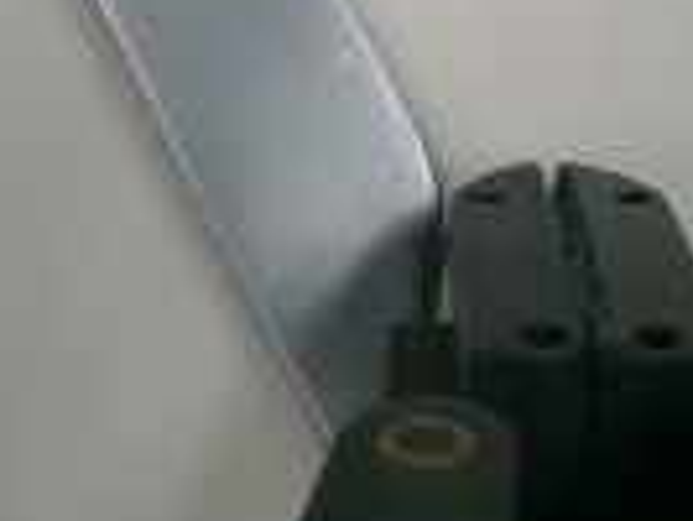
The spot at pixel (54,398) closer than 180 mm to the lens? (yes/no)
yes
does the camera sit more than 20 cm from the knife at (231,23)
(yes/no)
no
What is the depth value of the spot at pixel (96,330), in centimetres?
roughly 10.6 cm
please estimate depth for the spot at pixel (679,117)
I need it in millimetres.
roughly 112 mm
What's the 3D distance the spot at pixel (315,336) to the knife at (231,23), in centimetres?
roughly 3.1 cm
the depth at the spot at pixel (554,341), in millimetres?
roughly 80 mm
